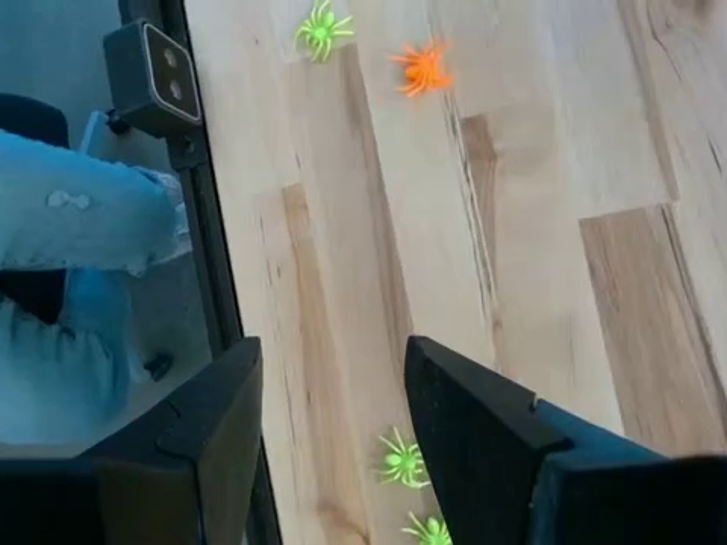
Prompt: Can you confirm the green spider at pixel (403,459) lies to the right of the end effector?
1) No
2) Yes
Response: 2) Yes

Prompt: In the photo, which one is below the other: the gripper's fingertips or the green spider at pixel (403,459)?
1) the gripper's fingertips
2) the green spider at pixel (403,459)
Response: 2) the green spider at pixel (403,459)

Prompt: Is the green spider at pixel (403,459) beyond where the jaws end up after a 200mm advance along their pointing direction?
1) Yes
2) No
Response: 2) No

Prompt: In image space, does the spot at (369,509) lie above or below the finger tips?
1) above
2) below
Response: 2) below

